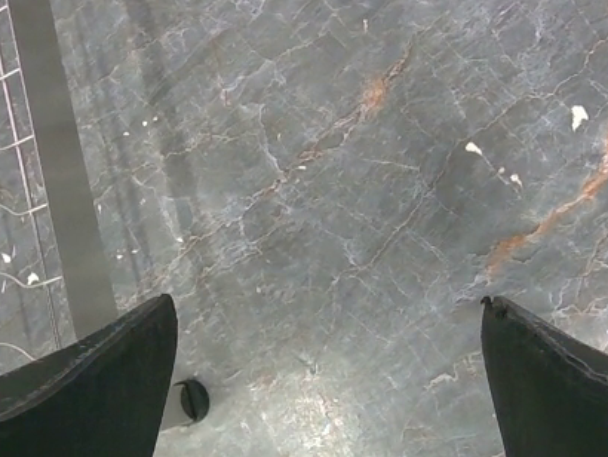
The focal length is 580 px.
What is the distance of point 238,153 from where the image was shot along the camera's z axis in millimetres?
314

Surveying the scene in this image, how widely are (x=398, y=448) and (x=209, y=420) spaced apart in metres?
0.101

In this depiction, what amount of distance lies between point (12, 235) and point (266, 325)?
0.181 metres

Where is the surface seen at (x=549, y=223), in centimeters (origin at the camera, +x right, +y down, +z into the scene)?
(11.0, -0.2, 25.3)

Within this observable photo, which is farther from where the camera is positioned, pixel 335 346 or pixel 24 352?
pixel 24 352

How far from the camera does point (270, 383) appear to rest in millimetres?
292

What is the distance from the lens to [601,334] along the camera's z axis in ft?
0.786

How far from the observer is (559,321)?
0.808 feet

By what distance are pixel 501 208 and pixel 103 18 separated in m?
0.261

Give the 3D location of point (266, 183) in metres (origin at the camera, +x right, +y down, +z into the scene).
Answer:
(-0.019, -0.023, 0.306)

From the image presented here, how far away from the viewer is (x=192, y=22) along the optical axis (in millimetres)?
335

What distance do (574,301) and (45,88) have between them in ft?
0.871

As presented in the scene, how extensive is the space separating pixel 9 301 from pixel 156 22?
0.191 metres

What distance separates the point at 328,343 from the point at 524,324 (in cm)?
17.2

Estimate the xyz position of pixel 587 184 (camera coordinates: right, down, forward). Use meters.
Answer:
(0.125, -0.019, 0.249)

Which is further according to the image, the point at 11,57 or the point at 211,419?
the point at 11,57

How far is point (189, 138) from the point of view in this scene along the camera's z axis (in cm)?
32.7

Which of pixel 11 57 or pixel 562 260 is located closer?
pixel 562 260

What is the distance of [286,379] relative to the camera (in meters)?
0.289

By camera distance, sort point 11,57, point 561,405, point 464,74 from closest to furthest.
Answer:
point 561,405
point 464,74
point 11,57

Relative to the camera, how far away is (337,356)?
0.281 metres

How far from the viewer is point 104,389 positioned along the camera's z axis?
10.5 centimetres

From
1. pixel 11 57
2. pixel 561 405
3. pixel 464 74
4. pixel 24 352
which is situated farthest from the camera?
pixel 11 57
